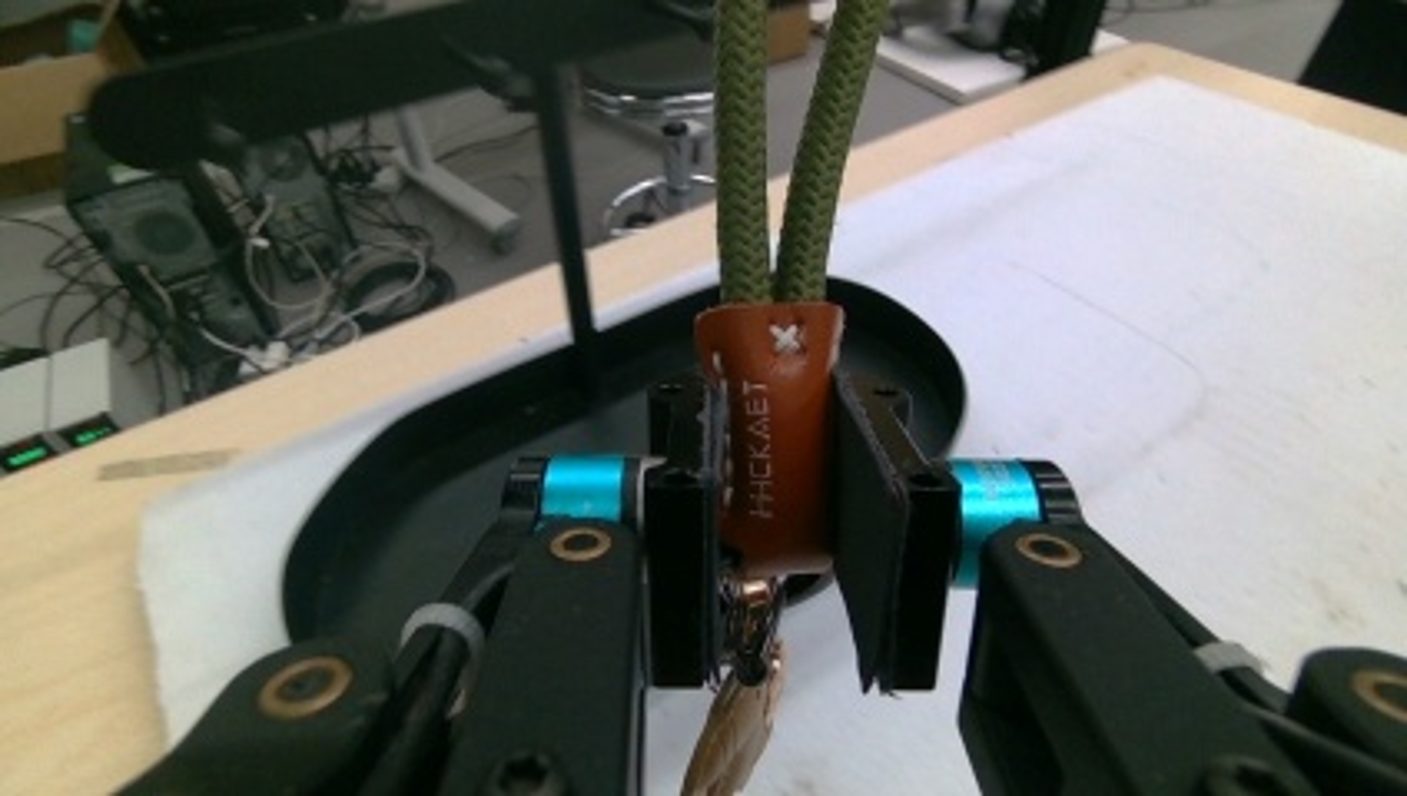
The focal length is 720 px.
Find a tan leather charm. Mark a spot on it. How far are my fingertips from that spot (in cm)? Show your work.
Where the fingertips would meet: pixel (765, 446), depth: about 11.4 cm
Tan leather charm: pixel (768, 343), depth: about 8.8 cm
Ahead = object depth - fingertip depth = 8.8 - 11.4 = -2.6 cm
Right of the fingertips: about -0.2 cm
Down from the fingertips: about -1.4 cm
Total distance = sqrt(ahead^2 + right^2 + down^2) = sqrt((-2.6)^2 + (-0.2)^2 + (-1.4)^2) = 3.0 cm
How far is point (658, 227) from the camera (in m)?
0.510
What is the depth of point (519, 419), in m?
0.348
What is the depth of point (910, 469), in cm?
7.6
